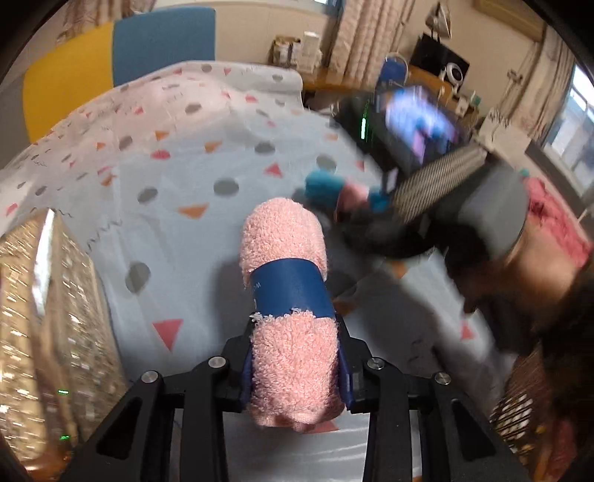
1. I need to know: is the toy @ (334, 190) over 20 in from the camera?
No
2. What's the depth to the patterned tablecloth @ (178, 207) in inches? Leave out the unit.
9.2
3. depth of the spot at pixel (221, 257)
Measure in inches. Leave out the unit.
8.2
4. For this image, determine the depth of the rolled pink towel @ (285, 289). Measure in inches. Leave out the unit.
3.9
5. What's the camera's distance to the spot at pixel (390, 320) in inches? Leave out the unit.
7.7
6. How much distance separates the camera from the spot at pixel (445, 362) in inches? Leave out the unit.
6.9
7. Does the spot at pixel (216, 156) appear closer to the camera than the spot at pixel (397, 93) in this picture?
No
8. Say whether the spot at pixel (332, 275) is located less than 5 in from the camera that shot this.
No
